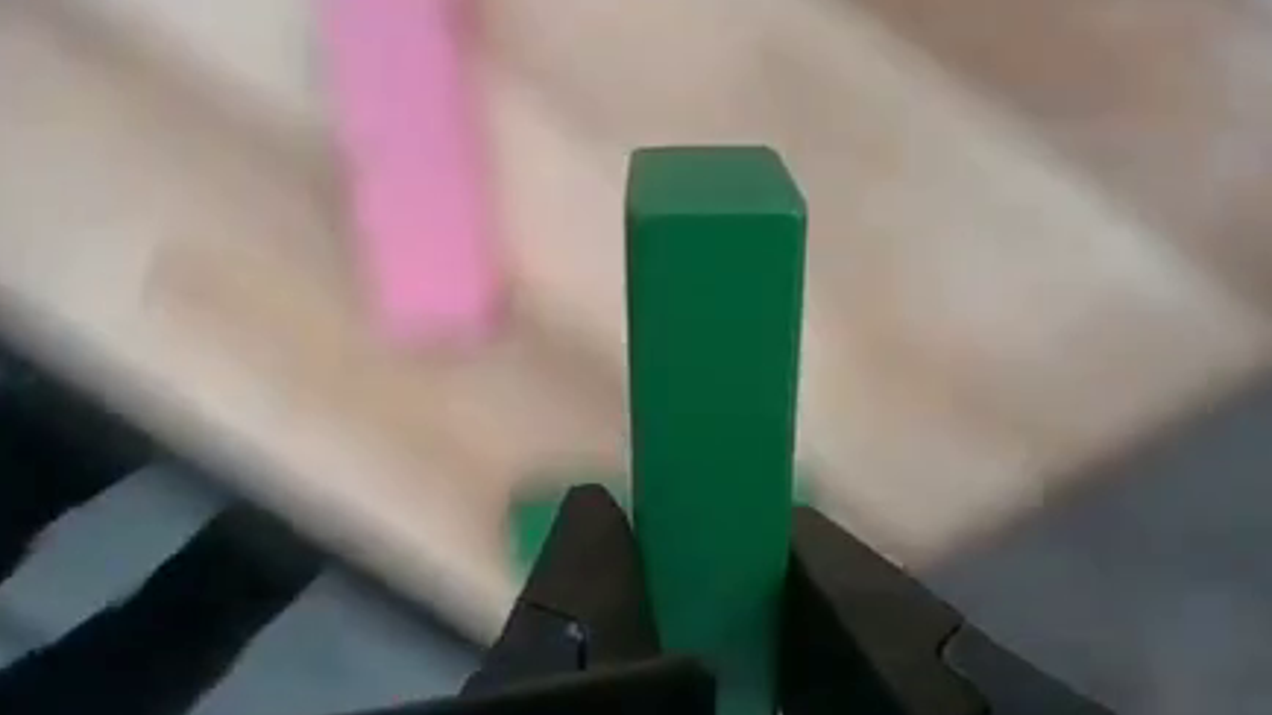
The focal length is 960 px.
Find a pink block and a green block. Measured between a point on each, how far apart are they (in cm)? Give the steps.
Pink block: pixel (411, 145), depth ≈ 19.6 cm
Green block: pixel (719, 379), depth ≈ 8.5 cm
Difference in the image plane ≈ 7.7 cm
Depth difference = 19.6 - 8.5 = 11.1 cm
Total distance = sqrt(difference in the image plane^2 + depth difference^2) = sqrt(7.7^2 + 11.1^2) = 13.5 cm
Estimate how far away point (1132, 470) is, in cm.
21.1
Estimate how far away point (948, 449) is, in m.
0.22
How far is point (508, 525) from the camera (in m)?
0.26
